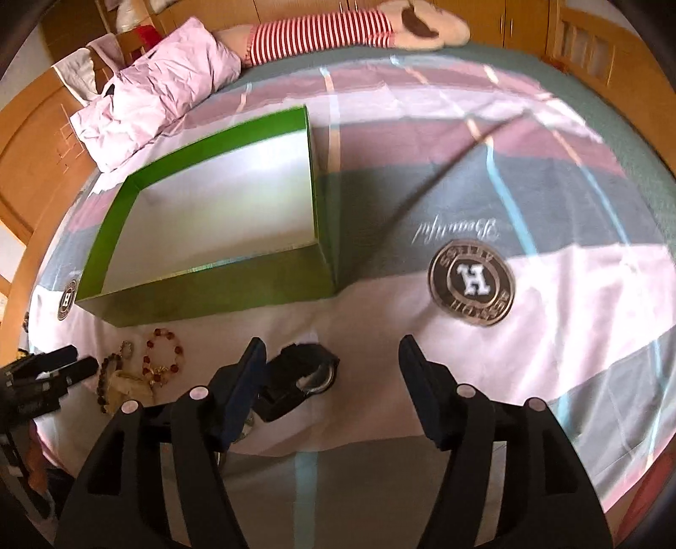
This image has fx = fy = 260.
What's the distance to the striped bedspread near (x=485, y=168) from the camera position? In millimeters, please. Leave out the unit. 248
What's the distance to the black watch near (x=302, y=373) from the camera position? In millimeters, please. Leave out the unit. 148
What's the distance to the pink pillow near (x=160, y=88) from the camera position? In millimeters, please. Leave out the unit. 446
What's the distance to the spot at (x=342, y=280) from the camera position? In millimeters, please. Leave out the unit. 213
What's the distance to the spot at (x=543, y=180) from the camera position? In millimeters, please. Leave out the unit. 234
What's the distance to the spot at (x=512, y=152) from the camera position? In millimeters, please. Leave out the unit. 263
